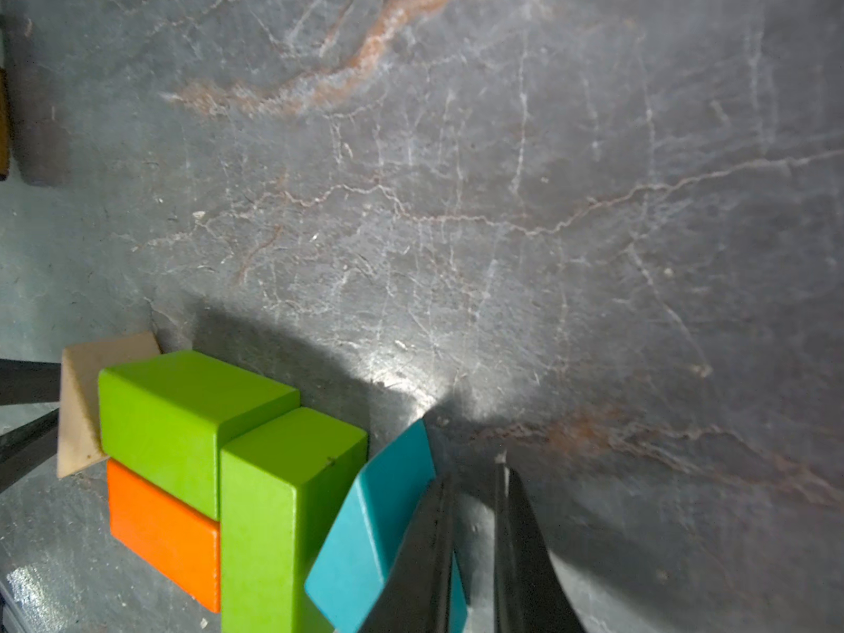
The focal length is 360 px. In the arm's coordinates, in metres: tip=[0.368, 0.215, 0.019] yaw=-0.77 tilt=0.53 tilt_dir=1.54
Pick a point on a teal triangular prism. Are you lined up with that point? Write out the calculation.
Teal triangular prism: pixel (368, 526)
Where the gripper would land: (492, 491)
Error right in the image ≈ -0.021 m
Error up in the image ≈ 0.003 m
Image right, in the arm's axes = (cos(yaw), sin(yaw)) = (cos(-0.77), sin(-0.77)) = (0.718, -0.696)
Image up, in the arm's axes = (-sin(yaw), cos(yaw)) = (0.696, 0.718)
Move = error right · image right + error up · image up = -0.021 · (0.718, -0.696) + 0.003 · (0.696, 0.718) = (-0.013, 0.017) m
New position = tip + move = (0.368, 0.215) + (-0.013, 0.017) = (0.355, 0.232) m
Length of the move = √((-0.013)² + 0.017²) = 0.021 m
Lined up (within 0.02 m)? 0.021 ≥ 0.02, so no
